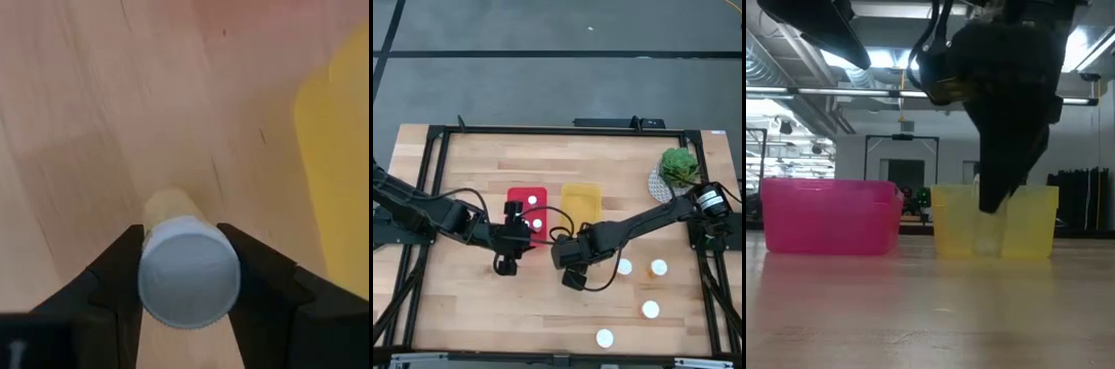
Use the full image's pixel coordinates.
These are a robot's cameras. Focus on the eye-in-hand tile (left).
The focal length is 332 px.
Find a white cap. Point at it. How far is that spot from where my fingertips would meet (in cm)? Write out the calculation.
Where the fingertips would meet: at (183, 242), depth ≈ 10.9 cm
White cap: at (190, 276), depth ≈ 8.0 cm
Ahead = object depth − fingertip depth = 8.0 − 10.9 = -2.9 cm
Right of the fingertips ≈ -0.1 cm
Down from the fingertips ≈ 0.3 cm
Straight-line distance = √(ahead² + right² + down²) = √((-2.9)² + (-0.1)² + 0.3²) = 2.9 cm
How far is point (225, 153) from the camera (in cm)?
14.0
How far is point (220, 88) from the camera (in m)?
0.137
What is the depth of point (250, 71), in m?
0.136
